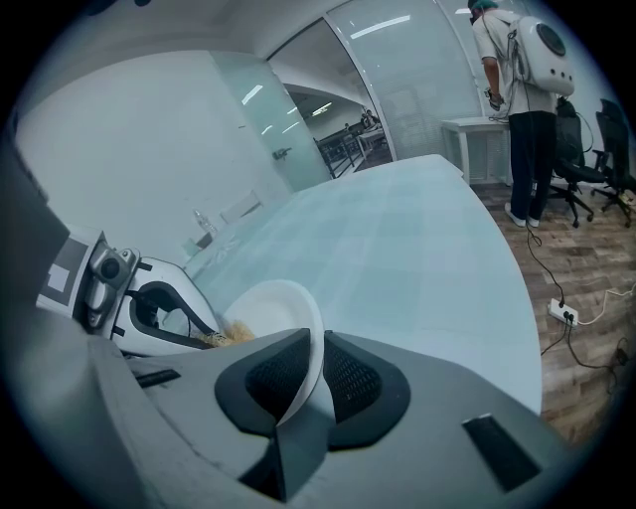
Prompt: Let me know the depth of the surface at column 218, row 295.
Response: The surface at column 218, row 295 has a depth from the camera of 242 millimetres.

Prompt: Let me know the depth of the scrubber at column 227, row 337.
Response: The scrubber at column 227, row 337 has a depth from the camera of 109 millimetres.

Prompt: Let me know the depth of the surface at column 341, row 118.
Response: The surface at column 341, row 118 has a depth from the camera of 2801 millimetres.

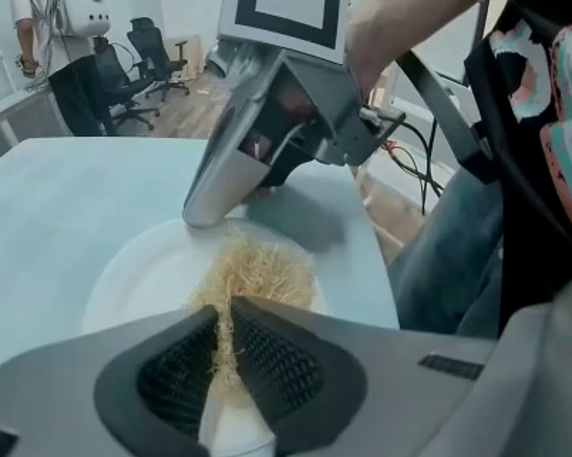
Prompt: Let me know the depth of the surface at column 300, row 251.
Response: The surface at column 300, row 251 has a depth from the camera of 164 millimetres.

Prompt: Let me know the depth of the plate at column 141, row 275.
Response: The plate at column 141, row 275 has a depth from the camera of 130 millimetres.

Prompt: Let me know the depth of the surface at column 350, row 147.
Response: The surface at column 350, row 147 has a depth from the camera of 150 millimetres.

